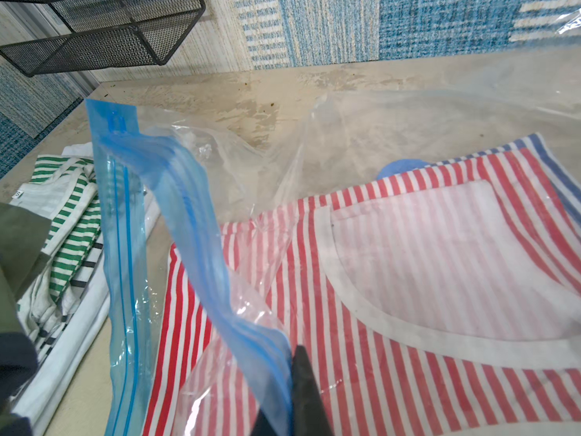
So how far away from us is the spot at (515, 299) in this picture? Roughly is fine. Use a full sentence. As far as I can tell, the spot at (515, 299) is 154mm from the camera.
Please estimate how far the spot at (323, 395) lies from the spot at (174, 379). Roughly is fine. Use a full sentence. Measured point to point, the spot at (323, 395) and the spot at (174, 379) are 106mm apart.
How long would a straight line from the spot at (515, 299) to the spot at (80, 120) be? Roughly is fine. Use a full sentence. A string stretched from the spot at (515, 299) to the spot at (80, 120) would measure 681mm.
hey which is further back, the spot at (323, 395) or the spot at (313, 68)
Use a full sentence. Of the spot at (323, 395) and the spot at (313, 68), the more distant from the viewpoint is the spot at (313, 68).
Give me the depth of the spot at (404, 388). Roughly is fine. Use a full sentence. Relative to the camera, the spot at (404, 388) sits at a depth of 148mm.
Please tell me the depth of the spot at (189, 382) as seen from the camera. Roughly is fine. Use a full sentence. Relative to the camera, the spot at (189, 382) sits at a depth of 179mm.
